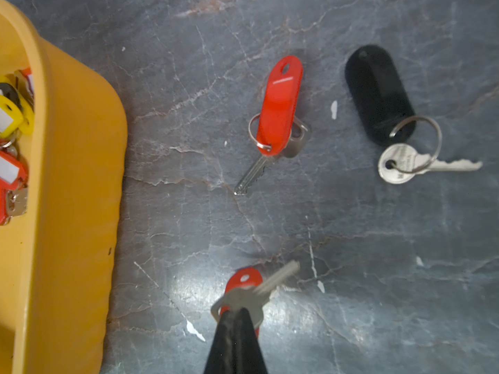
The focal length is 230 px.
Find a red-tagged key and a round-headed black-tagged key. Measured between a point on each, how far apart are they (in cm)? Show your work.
Red-tagged key: at (279, 105), depth ≈ 11.9 cm
Round-headed black-tagged key: at (383, 105), depth ≈ 11.3 cm
Gap in the image plane ≈ 4.9 cm
Depth gap = 11.9 - 11.3 = 0.6 cm
Straight-line distance = sqrt(gap in the image plane^2 + depth gap^2) = sqrt(4.9^2 + 0.6^2) = 4.9 cm
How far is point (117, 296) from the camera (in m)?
0.166
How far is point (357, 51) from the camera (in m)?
0.118
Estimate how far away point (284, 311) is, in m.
0.133
